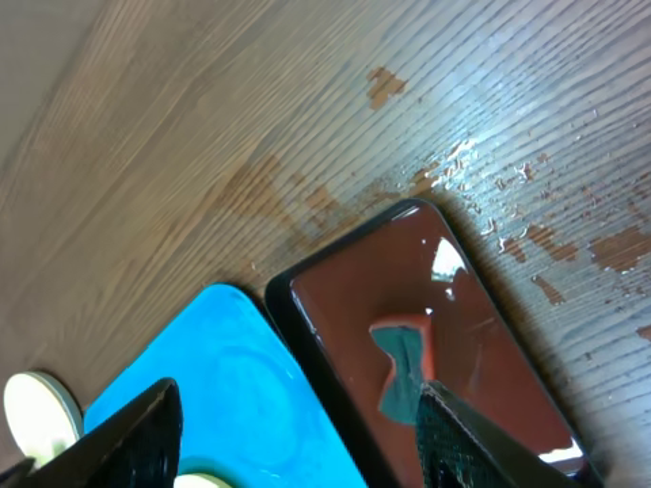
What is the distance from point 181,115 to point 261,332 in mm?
252

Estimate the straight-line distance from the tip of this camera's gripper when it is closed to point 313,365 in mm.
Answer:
362

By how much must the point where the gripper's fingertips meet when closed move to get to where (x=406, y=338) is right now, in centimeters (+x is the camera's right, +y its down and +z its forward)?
(7.4, 4.5, 28.2)

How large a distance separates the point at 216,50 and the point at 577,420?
46.3 centimetres

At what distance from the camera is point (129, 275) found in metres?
0.555

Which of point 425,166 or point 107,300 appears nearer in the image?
point 425,166

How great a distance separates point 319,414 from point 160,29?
0.445m

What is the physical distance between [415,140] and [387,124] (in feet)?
0.094

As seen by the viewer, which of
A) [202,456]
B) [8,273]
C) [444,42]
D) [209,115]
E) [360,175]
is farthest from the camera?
[8,273]

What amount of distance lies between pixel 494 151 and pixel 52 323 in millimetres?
662

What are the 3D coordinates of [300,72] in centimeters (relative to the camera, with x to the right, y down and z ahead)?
(-2.4, -15.8, 40.3)

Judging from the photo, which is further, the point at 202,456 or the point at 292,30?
the point at 202,456

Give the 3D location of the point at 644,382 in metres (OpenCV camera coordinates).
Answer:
(0.232, 0.101, 0.334)

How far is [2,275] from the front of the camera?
2.277 ft

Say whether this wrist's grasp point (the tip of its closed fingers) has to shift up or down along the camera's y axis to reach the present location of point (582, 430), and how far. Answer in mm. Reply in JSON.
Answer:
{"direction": "down", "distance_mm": 113}

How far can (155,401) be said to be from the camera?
0.078 meters

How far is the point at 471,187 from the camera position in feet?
1.181

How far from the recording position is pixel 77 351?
0.637 m

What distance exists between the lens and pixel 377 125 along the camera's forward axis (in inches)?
15.05

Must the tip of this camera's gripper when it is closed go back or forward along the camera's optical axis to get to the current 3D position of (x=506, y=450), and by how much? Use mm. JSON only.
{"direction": "back", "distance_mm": 30}

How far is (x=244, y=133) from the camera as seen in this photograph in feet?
1.449

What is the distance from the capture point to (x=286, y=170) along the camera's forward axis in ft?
1.405

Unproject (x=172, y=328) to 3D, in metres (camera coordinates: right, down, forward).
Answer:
(-0.190, 0.105, 0.534)

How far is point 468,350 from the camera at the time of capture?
1.255ft

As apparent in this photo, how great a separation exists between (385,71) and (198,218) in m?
0.254

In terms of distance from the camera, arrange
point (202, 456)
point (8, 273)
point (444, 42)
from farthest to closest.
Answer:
point (8, 273) > point (202, 456) > point (444, 42)
